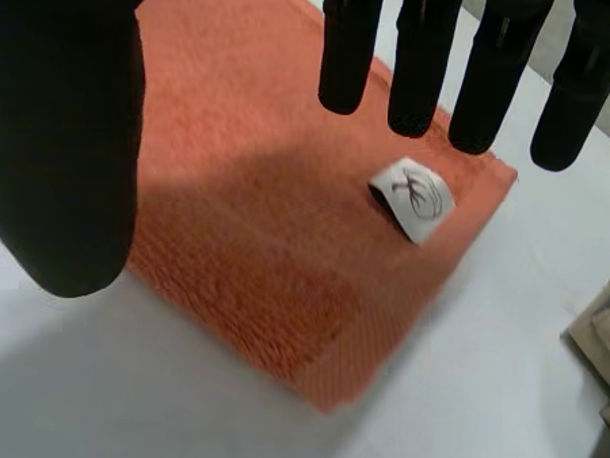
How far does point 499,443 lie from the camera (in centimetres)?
17.7

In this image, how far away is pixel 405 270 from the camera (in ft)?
0.694

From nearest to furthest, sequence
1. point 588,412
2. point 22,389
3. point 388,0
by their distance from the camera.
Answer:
point 22,389 < point 588,412 < point 388,0

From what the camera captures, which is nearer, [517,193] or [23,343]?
[23,343]

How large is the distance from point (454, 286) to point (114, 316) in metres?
0.142

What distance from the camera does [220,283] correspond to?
0.546ft

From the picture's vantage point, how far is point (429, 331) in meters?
0.200

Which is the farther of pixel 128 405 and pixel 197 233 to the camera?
pixel 197 233

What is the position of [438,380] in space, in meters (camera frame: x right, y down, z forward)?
(0.047, 0.054, 0.185)

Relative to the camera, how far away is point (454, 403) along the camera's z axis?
180 millimetres

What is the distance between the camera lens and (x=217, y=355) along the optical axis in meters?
0.151

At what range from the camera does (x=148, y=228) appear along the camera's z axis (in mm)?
169

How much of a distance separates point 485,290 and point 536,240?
7.9cm

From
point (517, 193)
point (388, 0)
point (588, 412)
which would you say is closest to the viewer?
point (588, 412)

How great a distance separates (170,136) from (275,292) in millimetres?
73

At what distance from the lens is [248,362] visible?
15.2 centimetres

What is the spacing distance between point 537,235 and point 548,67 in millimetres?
361

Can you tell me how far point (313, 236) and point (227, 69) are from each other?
0.318ft

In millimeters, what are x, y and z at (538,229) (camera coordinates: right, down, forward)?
(137, 0, 306)

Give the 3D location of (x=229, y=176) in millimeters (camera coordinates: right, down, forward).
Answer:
(-27, -19, 201)

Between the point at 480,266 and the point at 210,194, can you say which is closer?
the point at 210,194

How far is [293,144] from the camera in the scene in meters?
0.232

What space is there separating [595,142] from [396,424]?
18.30 inches
